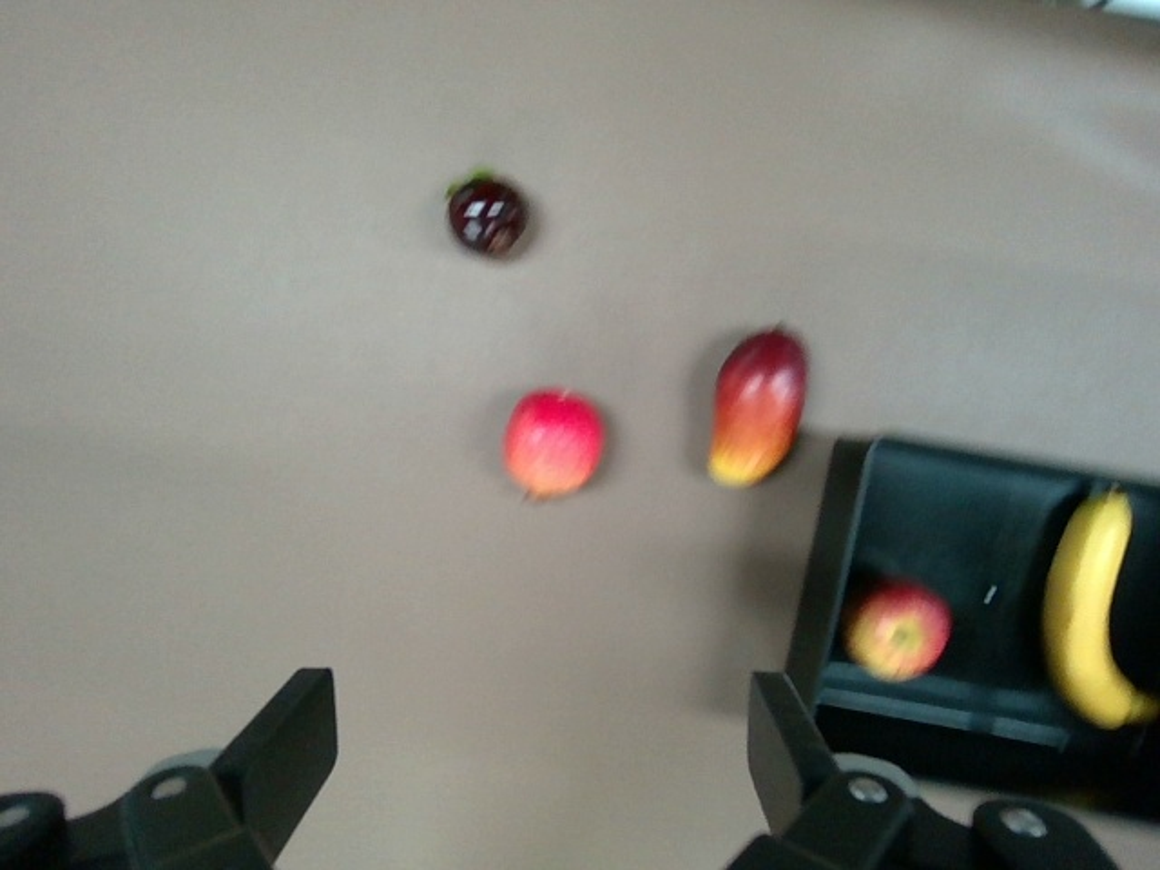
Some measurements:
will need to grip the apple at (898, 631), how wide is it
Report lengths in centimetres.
6.8 centimetres
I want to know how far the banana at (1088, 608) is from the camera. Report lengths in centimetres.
53.2 centimetres
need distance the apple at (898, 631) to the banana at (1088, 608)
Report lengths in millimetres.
159 millimetres
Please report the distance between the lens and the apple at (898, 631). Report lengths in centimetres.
50.9 centimetres
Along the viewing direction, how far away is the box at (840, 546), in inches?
19.6 inches
